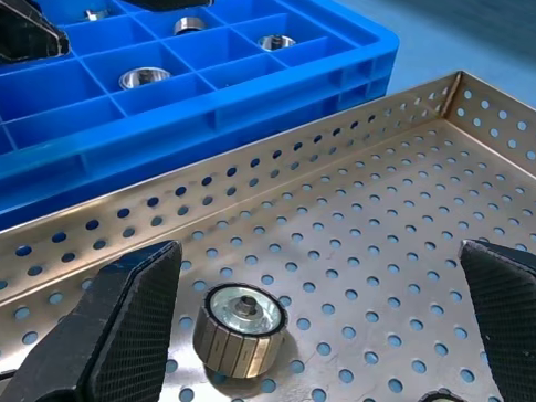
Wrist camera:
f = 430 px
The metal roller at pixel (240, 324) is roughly 3 centimetres across.
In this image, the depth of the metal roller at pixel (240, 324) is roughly 17 centimetres.
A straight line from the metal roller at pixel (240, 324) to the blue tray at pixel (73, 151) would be 10 centimetres long.
